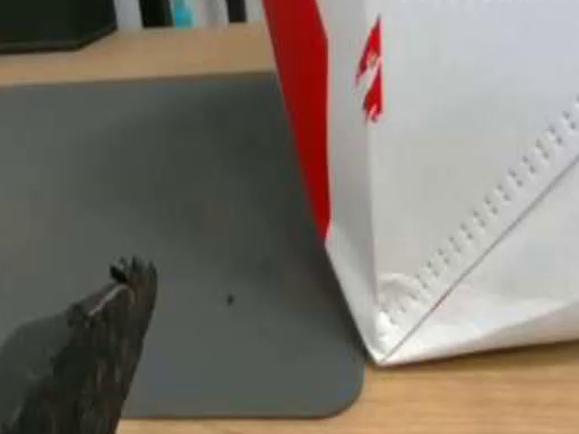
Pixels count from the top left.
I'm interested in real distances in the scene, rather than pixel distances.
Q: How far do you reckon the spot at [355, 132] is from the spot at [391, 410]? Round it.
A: Best guess: 3 inches.
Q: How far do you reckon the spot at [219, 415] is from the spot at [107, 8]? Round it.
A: Best guess: 28 inches.
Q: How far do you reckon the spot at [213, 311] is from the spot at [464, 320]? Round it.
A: Best guess: 4 inches.
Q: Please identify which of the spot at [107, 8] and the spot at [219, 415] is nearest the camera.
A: That would be the spot at [219, 415].
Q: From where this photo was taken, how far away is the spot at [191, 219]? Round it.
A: Around 13 inches.
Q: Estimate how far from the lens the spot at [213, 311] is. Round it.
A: Roughly 10 inches.
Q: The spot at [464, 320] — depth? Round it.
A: About 8 inches.
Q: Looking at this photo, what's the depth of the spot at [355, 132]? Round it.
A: That's 8 inches.
